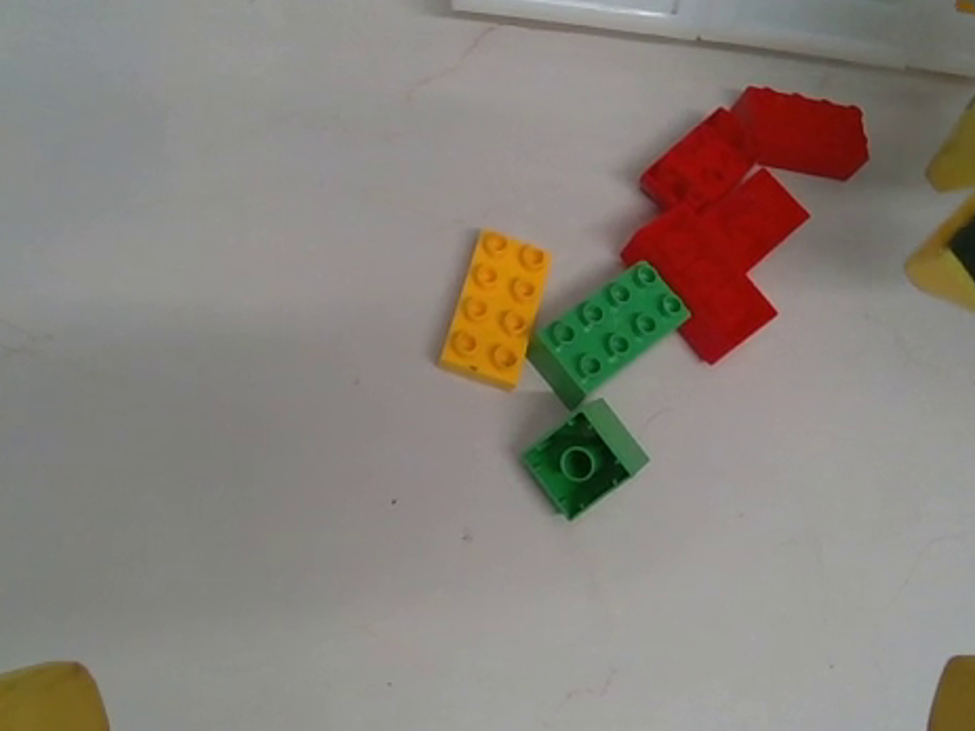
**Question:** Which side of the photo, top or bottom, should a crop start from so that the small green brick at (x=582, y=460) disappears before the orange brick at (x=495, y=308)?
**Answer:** bottom

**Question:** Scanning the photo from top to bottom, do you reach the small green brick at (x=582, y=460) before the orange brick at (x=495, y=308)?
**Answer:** no

